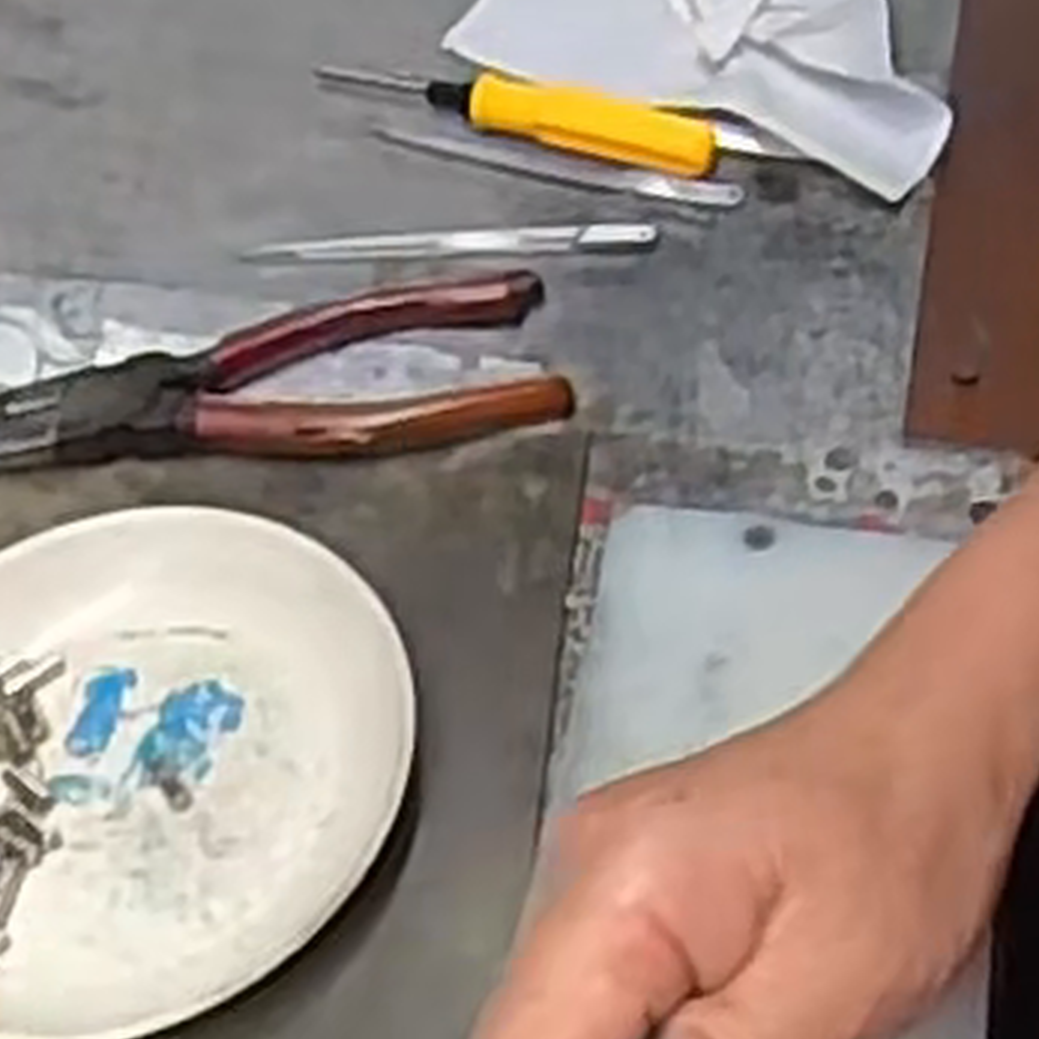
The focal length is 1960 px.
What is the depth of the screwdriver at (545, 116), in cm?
55.2
